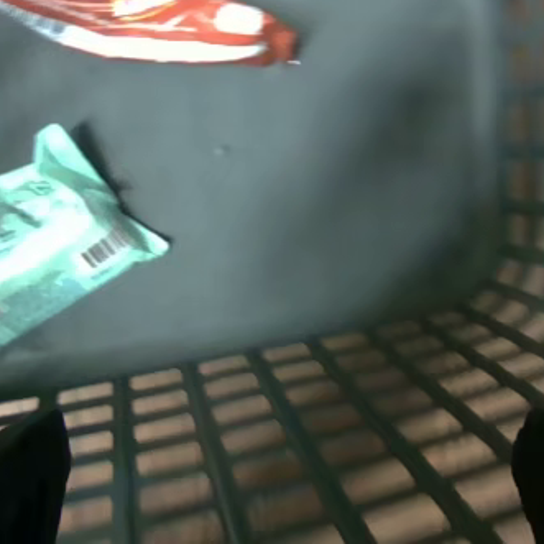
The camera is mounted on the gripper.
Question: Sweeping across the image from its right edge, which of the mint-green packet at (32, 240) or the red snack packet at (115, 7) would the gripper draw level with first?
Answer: the red snack packet

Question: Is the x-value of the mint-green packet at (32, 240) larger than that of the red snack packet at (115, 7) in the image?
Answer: no

